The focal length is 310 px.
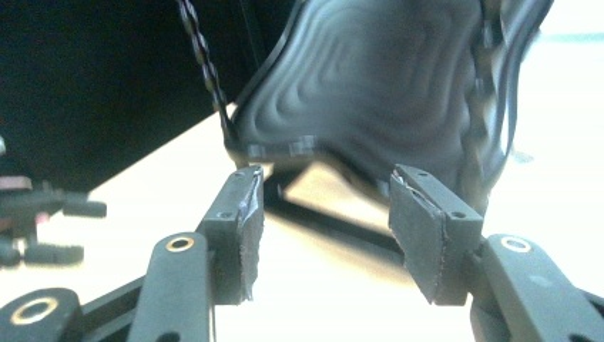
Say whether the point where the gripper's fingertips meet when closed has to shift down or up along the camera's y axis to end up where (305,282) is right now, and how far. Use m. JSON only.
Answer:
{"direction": "down", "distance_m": 0.103}

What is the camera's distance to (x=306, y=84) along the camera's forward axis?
0.342m

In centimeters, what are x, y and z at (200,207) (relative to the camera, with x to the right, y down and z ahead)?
(-14.1, 5.1, 43.0)

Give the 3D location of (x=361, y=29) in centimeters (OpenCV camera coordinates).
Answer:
(6.6, -15.7, 34.3)

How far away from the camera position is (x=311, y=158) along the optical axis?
0.286 metres

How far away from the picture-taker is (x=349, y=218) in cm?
35.4

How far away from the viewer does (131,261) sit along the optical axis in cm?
37.0

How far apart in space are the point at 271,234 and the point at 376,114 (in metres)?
0.182

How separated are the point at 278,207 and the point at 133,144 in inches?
21.16

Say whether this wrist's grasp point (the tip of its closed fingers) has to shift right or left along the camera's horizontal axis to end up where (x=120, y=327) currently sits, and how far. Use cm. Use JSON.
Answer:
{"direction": "left", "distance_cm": 4.2}

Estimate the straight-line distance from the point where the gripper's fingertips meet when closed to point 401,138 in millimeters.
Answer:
167

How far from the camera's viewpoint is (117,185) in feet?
1.701

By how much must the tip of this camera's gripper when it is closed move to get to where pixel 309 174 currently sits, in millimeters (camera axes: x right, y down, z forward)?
(3, -1, 325)

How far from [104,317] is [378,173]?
212 millimetres

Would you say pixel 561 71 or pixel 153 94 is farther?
pixel 153 94

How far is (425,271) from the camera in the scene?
8.0 centimetres

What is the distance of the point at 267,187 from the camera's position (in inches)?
16.34

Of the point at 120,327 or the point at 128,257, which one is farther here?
the point at 128,257

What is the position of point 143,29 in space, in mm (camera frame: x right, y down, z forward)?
(-344, -308, 668)

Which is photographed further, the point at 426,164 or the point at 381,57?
the point at 381,57

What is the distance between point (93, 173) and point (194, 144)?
30.9 centimetres

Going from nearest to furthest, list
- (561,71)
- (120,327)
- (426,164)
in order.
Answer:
(120,327), (426,164), (561,71)

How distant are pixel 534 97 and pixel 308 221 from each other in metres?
0.425

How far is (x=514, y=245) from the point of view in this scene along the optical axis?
0.065m

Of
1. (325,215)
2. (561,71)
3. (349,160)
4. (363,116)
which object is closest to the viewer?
(349,160)

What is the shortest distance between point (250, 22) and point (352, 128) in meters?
0.570

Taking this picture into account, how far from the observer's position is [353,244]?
0.322 m
